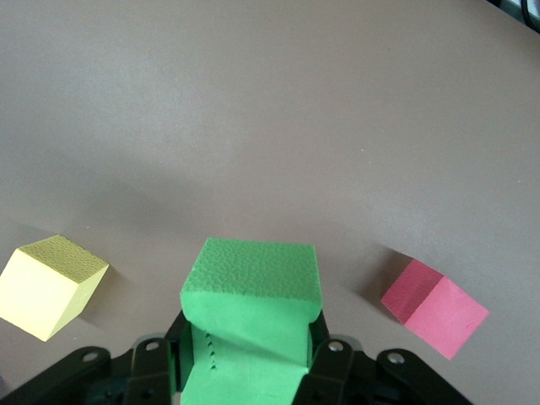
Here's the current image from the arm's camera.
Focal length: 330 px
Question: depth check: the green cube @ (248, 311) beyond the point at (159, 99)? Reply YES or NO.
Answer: NO

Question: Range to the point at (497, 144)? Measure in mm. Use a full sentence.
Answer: The distance from the camera to the point at (497, 144) is 343 millimetres.

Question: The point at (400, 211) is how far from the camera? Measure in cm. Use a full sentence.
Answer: The camera is separated from the point at (400, 211) by 34.6 centimetres.

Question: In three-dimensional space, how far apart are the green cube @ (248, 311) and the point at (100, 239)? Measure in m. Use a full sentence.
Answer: In the real scene, the green cube @ (248, 311) and the point at (100, 239) are separated by 0.263 metres, point to point.

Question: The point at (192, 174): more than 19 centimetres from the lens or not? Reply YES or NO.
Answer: YES

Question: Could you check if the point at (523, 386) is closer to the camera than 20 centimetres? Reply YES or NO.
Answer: NO

